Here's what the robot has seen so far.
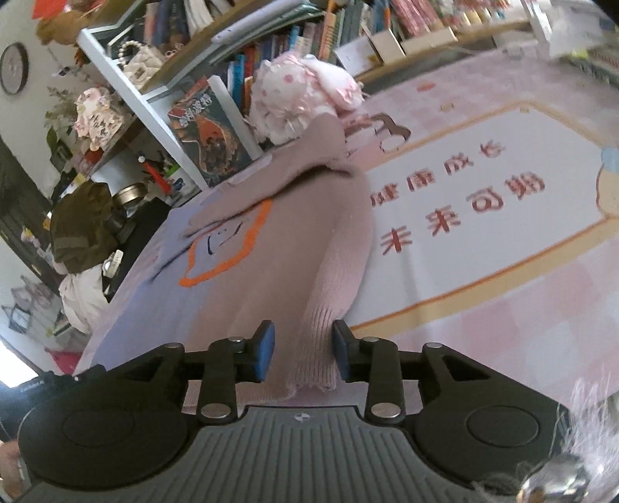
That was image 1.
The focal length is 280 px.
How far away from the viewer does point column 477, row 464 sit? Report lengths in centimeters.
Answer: Estimated at 3.5 centimeters.
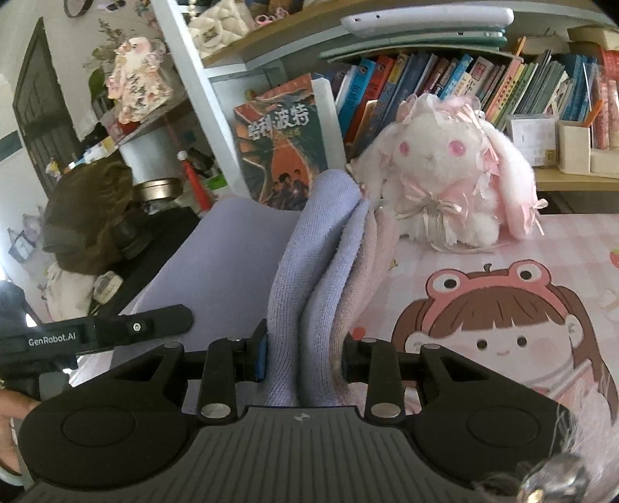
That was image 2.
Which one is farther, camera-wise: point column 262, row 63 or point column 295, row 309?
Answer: It's point column 262, row 63.
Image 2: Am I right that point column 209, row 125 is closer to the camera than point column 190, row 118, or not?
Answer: yes
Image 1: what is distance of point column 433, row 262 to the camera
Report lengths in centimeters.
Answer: I'd say 16.6 centimeters.
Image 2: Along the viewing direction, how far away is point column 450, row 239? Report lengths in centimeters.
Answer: Close to 29.6 centimeters.
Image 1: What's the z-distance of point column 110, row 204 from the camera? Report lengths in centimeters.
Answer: Somewhere near 73.8 centimeters.
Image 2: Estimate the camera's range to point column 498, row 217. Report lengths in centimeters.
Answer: Point column 498, row 217 sits about 26.3 centimeters away.
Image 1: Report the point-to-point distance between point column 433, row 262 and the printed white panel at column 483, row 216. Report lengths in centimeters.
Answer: 5.0 centimeters
